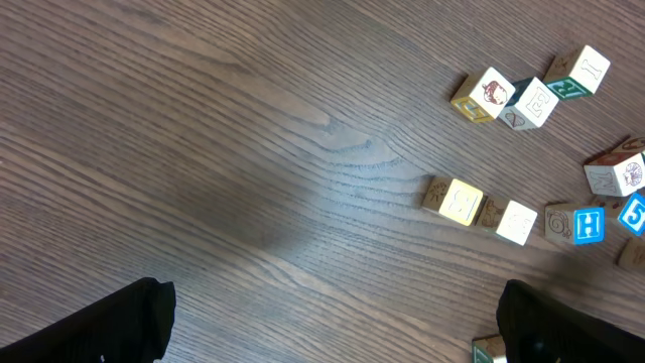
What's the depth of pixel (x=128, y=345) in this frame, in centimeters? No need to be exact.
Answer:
Maybe 8 centimeters.
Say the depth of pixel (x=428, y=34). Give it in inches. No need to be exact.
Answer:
About 11 inches.
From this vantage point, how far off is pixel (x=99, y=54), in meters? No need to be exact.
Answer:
Around 0.24 meters.
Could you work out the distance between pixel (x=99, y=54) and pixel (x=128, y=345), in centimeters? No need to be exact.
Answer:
Straight line: 24 centimeters.
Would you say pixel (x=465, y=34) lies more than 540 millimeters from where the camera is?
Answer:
no
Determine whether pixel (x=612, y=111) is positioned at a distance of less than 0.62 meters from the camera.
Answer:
yes
